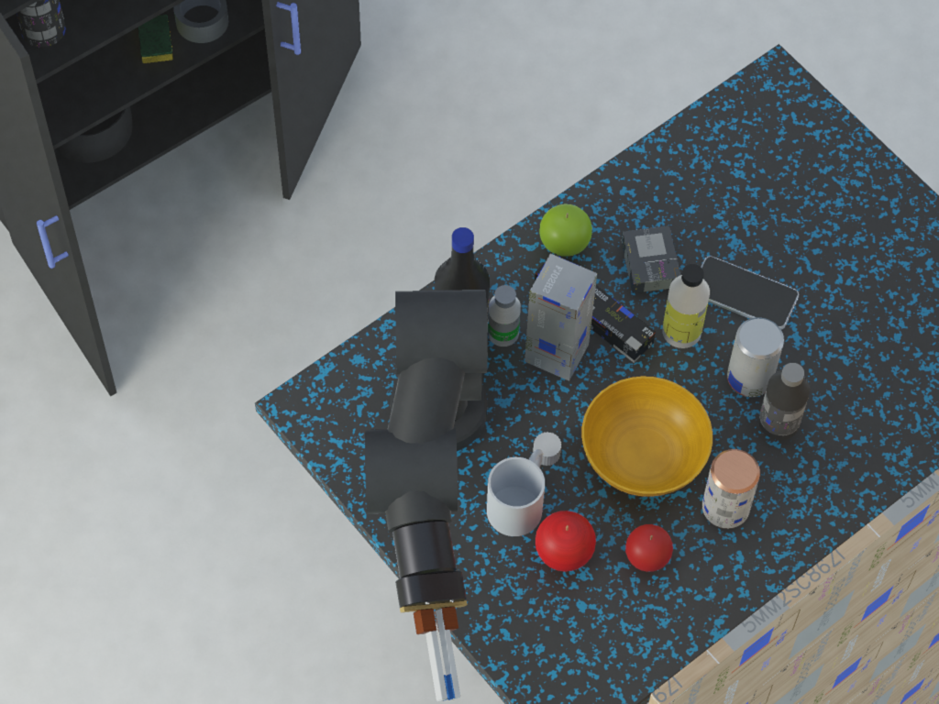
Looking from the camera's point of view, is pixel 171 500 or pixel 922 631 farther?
pixel 171 500

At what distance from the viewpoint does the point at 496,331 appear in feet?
10.871

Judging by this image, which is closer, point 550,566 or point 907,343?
point 550,566

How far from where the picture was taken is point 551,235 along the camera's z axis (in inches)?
132.71

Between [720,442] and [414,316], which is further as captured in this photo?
[720,442]

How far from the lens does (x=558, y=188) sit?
4.482 m

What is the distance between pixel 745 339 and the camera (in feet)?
10.561

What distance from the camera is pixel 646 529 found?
10.345 ft

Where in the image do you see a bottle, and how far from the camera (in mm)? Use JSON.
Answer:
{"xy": [686, 308], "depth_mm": 3249}

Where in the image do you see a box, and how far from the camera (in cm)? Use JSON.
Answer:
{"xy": [559, 316], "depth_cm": 317.8}

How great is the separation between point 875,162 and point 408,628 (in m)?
1.180

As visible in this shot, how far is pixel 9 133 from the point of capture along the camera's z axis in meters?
3.760

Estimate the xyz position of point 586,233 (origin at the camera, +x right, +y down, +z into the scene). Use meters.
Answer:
(0.169, -0.172, 3.377)

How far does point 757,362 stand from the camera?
10.556 ft

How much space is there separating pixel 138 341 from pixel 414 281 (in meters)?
0.526

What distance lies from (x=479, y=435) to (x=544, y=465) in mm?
102

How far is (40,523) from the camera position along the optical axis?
4.133m

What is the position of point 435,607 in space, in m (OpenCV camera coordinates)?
(-0.042, 0.313, 2.851)

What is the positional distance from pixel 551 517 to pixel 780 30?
71.69 inches
